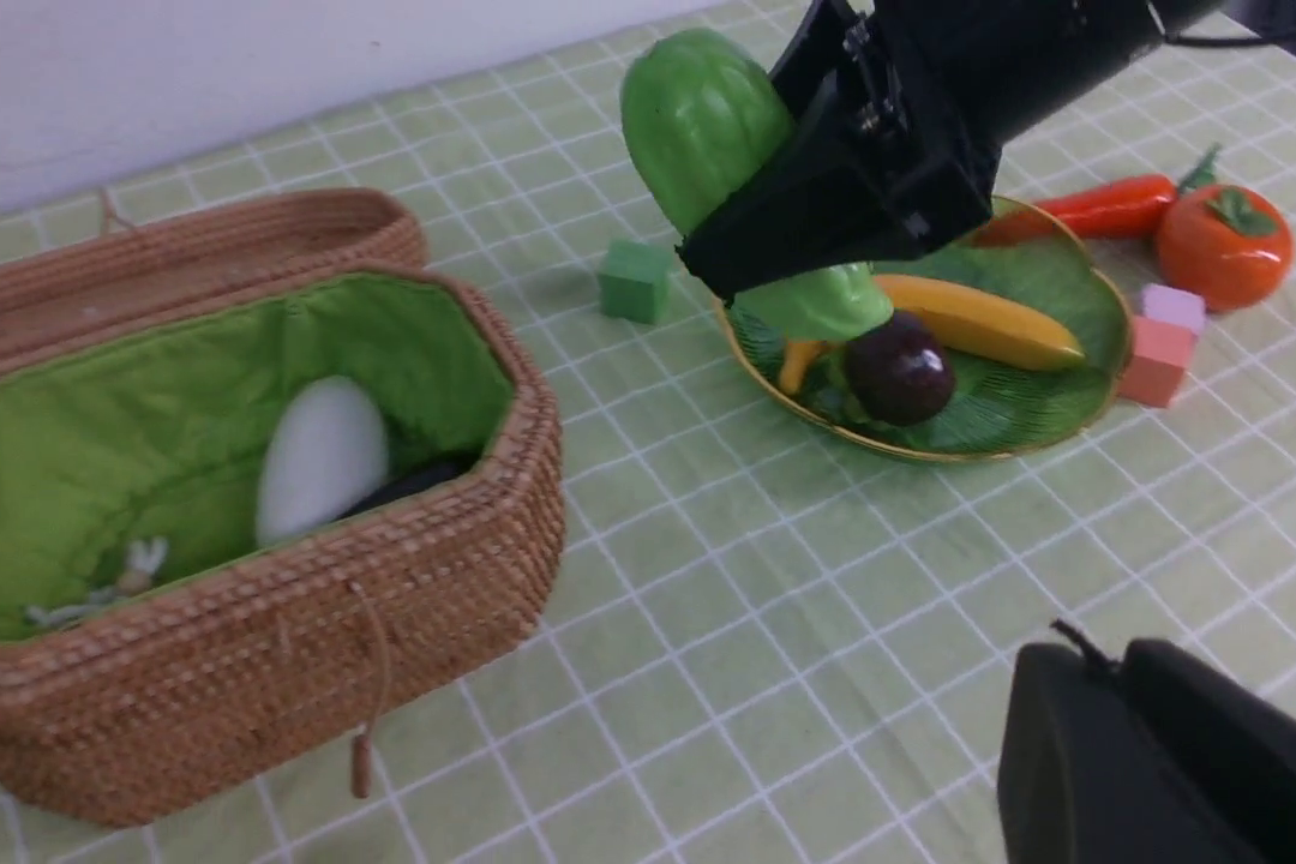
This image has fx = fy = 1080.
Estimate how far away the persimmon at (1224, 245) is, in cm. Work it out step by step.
True size ≈ 8.2 cm
Opposite edges: (1169, 209), (1281, 283)
Size in pixels = √((1281 − 1169)² + (283 − 209)²) = 134 px
Distance from the camera = focal length × true size / size in pixels = 1080 × 8.2 / 134 = 66.1 cm
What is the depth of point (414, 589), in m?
0.438
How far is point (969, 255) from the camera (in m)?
0.715
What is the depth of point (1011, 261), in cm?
69.9
